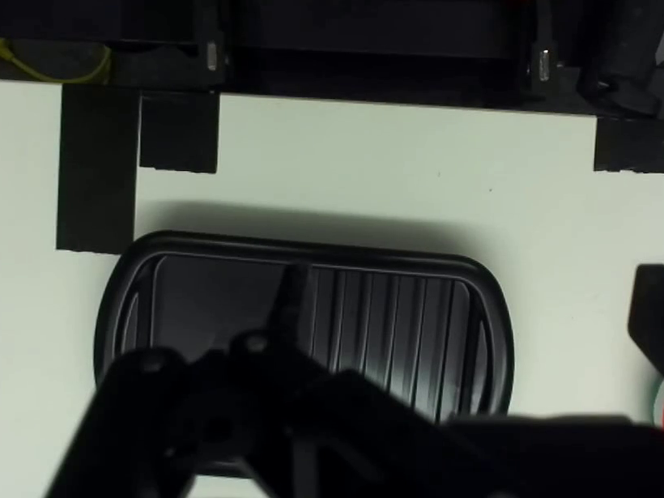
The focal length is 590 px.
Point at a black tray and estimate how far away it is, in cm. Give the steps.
Location: (403, 321)
Edges: (102, 300), (512, 345)
Span in the image = sqrt((512 - 102)^2 + (345 - 300)^2) = 412 px
Physical span ≈ 25.2 cm
Depth = focal length * physical span / span in the image = 590 * 25.2 / 412 = 36.1 cm
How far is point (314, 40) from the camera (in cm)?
41.0
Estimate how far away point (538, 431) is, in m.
0.094
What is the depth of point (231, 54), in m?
0.382
